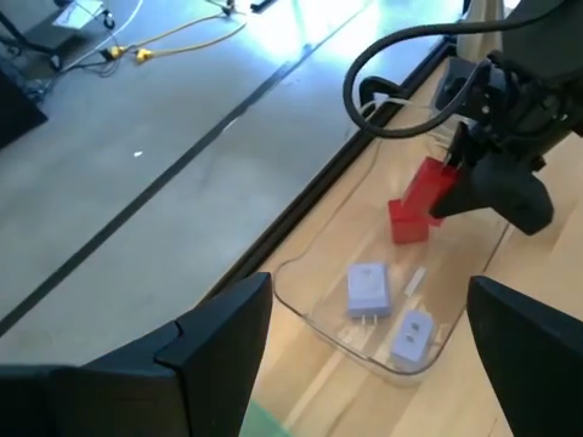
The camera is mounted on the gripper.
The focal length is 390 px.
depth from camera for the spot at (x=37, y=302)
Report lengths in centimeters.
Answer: Roughly 170.7 cm.
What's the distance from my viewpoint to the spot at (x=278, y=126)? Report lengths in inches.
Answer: Roughly 77.7 in.
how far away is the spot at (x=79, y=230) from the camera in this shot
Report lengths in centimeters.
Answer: Roughly 189.2 cm.
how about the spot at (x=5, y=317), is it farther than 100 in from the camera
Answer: No.
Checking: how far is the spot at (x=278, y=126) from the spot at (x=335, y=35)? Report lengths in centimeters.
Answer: Roughly 79.8 cm.
